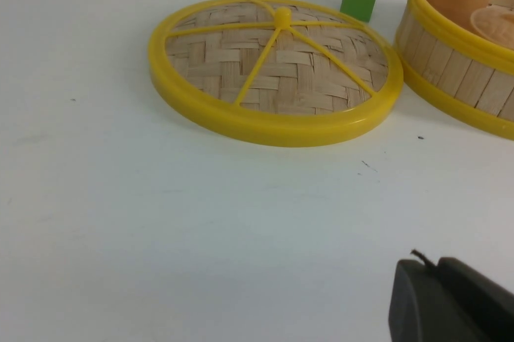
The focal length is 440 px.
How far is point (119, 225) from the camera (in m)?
0.261
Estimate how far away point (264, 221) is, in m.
0.275
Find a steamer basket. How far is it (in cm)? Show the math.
Location: (497, 88)
Edges: (465, 122), (501, 47)
Apparent size = √((501 - 465)² + (122 - 47)²) = 83 px
Actual size ≈ 6.6 cm
Distance from the camera = focal length · actual size / apparent size = 440 · 6.6 / 83 = 35.0 cm
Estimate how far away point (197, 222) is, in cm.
27.0
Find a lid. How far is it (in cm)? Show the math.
Location: (276, 71)
Edges: (149, 53), (400, 89)
Apparent size = √((400 - 149)² + (89 - 53)²) = 254 px
Actual size ≈ 20.8 cm
Distance from the camera = focal length · actual size / apparent size = 440 · 20.8 / 254 = 36.0 cm
